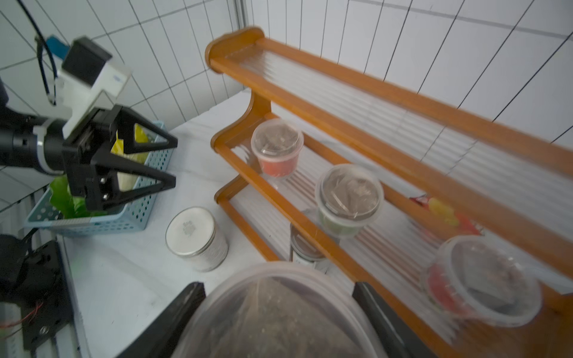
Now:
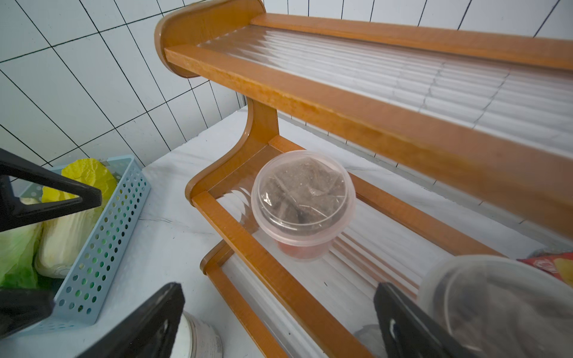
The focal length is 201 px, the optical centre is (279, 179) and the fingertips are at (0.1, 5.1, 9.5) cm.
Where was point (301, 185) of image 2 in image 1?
[277, 136]
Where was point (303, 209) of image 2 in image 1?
[277, 146]
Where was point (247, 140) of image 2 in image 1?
[250, 112]
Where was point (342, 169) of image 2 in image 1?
[298, 130]
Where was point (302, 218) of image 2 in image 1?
[275, 150]
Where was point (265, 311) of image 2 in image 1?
[256, 226]
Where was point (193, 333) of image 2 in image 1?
[215, 224]
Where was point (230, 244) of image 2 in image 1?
[238, 172]
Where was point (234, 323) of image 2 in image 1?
[236, 232]
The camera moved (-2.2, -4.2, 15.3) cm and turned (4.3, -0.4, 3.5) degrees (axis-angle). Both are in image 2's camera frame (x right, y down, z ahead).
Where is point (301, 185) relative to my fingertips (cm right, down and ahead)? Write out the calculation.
Match in image 1: (277, 136)
Lens distortion: small, but non-square pixels can throw off triangulation
Depth ~ 15.2 cm
Right of the camera = (x - centre x) * depth / focal length = (301 - 279) * 15.2 / 201 = 1.7 cm
Down from the camera = (y - centre y) * depth / focal length = (185 - 179) * 15.2 / 201 = 0.5 cm
From the fingertips = (right, down, depth) - fingertips = (1.7, 0.5, 15.2) - (0.1, 5.1, 9.5) = (1.6, -4.6, 5.7) cm
Between the fingers? no
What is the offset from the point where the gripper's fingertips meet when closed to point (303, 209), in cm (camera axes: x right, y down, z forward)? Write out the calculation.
Match in image 1: (277, 146)
Lens distortion: small, but non-square pixels can throw off triangulation
Depth ~ 14.2 cm
Right of the camera = (x - centre x) * depth / focal length = (303 - 279) * 14.2 / 201 = 1.7 cm
Down from the camera = (y - centre y) * depth / focal length = (209 - 179) * 14.2 / 201 = 2.1 cm
From the fingertips = (right, down, depth) - fingertips = (1.7, 2.1, 14.2) - (0.1, 5.1, 9.5) = (1.6, -3.0, 4.7) cm
Between the fingers? no
